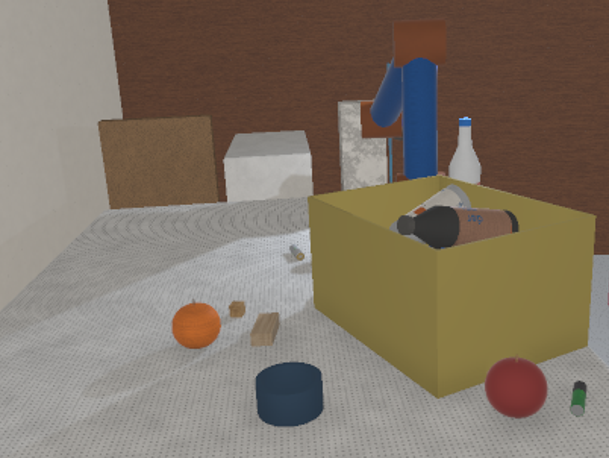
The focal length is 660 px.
How far away does pixel (270, 332) sit from the point where this was shot? The depth is 112.9 centimetres.
From where the camera is, is pixel (477, 357) the more distant one compared to the block at (265, 329)? Reply YES or NO. NO
please estimate depth for the bottle at (458, 225) Looks like 101.7 centimetres.
From the camera's point of view, which is nearer: pixel (487, 284) or pixel (359, 308)? I'd say pixel (487, 284).
Next, the distance between the block at (265, 329) and the bottle at (458, 225). Roughly 37.4 centimetres.
Which one is more distant from the lens: pixel (584, 294) or pixel (435, 40)? Pixel (435, 40) is deeper.
What is the distance between the camera and pixel (556, 338)? 101.2 centimetres.
how far apart pixel (270, 332) and pixel (584, 294) That's roughly 51.5 centimetres.
